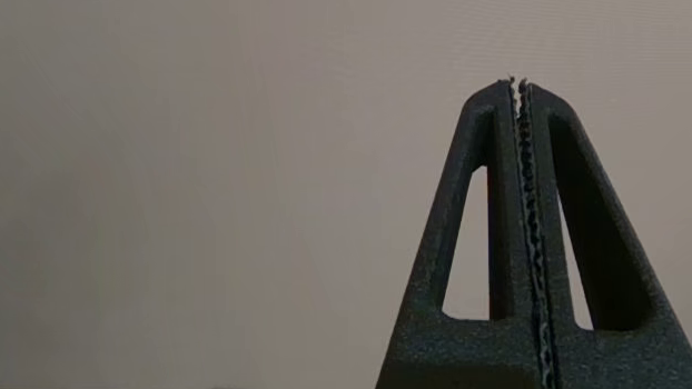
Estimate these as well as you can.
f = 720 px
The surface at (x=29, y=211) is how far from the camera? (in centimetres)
~69 centimeters

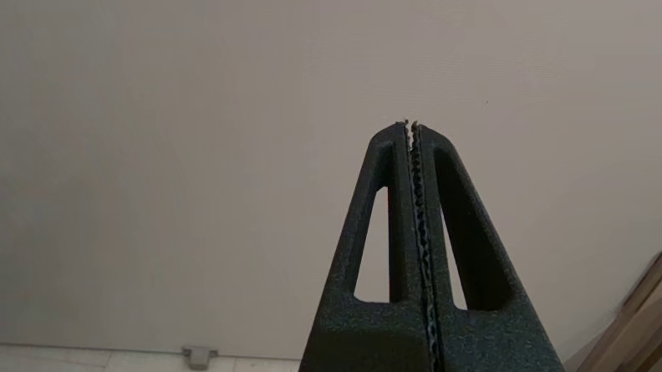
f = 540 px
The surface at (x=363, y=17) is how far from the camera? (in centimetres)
~47 centimeters

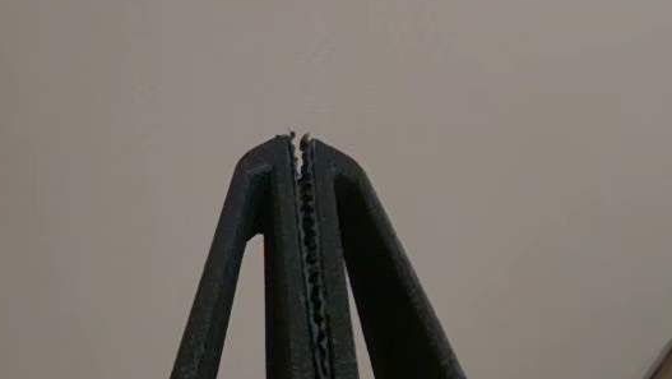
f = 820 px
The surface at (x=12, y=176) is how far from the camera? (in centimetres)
~55 centimeters

